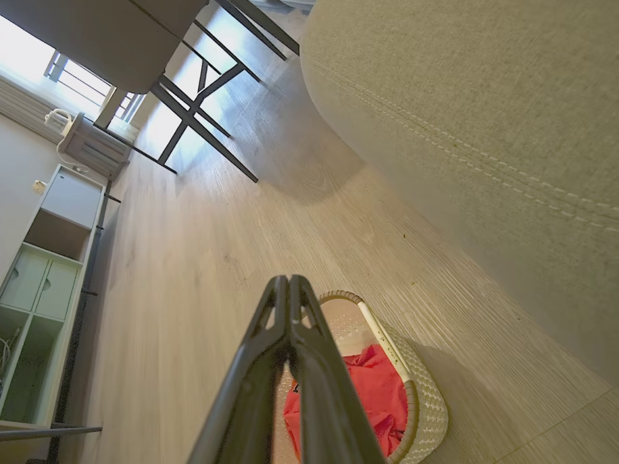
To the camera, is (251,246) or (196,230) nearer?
(251,246)

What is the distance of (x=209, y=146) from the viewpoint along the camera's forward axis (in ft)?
5.519

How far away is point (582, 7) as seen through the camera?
164mm

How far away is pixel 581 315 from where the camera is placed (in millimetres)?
200

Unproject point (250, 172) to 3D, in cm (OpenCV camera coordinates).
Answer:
(-20.3, -20.4, 112.9)

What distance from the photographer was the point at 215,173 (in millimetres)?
1459

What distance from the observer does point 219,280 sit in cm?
104.4

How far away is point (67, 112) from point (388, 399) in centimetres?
334.4

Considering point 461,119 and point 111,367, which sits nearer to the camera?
point 461,119

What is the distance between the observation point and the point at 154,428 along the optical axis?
3.153 feet

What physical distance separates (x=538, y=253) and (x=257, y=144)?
46.44 inches

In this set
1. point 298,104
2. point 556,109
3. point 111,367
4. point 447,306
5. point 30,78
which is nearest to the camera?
point 556,109

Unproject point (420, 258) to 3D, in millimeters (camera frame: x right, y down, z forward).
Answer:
(187, 44, 580)

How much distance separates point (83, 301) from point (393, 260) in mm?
2338

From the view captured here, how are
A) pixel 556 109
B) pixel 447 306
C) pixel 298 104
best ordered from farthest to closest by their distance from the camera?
1. pixel 298 104
2. pixel 447 306
3. pixel 556 109

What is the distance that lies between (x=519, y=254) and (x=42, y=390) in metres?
2.011

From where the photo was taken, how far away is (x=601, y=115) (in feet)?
0.498

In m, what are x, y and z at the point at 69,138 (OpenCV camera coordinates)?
(-2.025, -0.797, 2.655)

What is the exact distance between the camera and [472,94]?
0.678 ft

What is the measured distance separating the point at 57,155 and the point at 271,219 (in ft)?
9.749

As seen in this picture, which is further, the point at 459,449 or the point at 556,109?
the point at 459,449

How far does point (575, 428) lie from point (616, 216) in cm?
33.5

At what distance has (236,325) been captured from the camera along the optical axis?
0.877m
